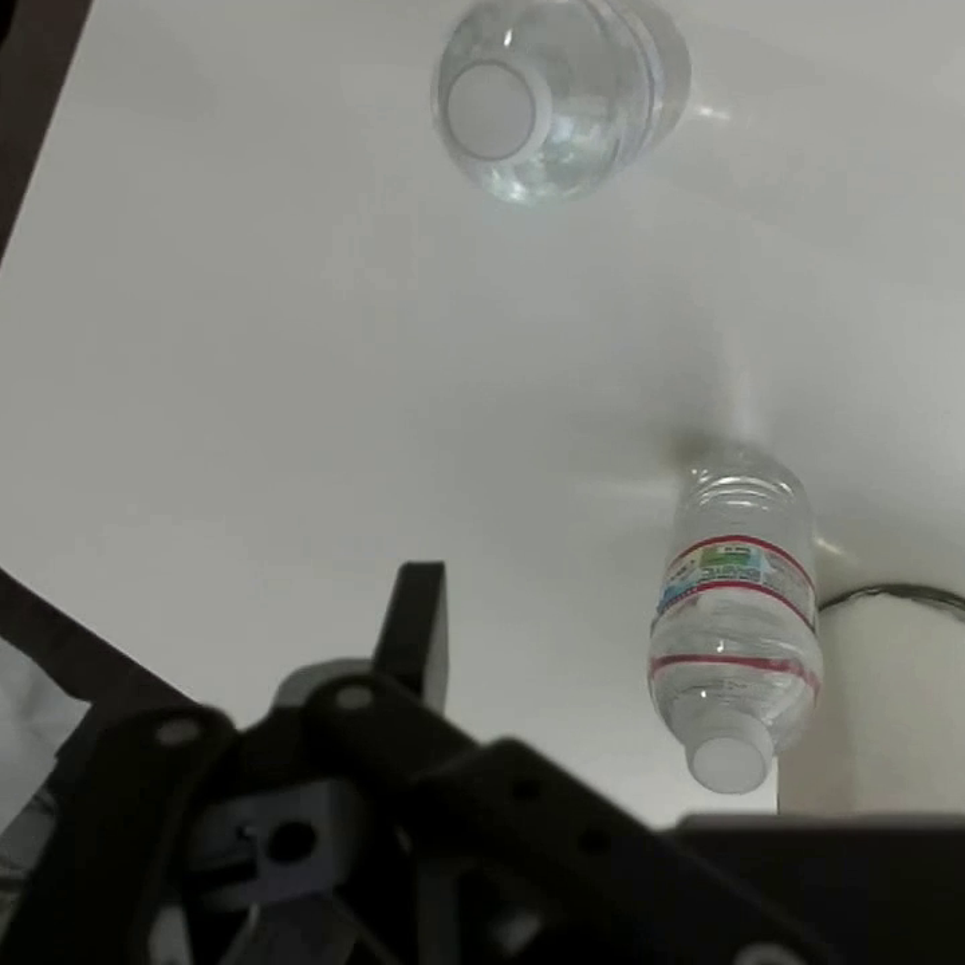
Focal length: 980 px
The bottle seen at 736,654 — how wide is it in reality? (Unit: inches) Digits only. 2.3
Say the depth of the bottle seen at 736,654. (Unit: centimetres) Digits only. 34.9
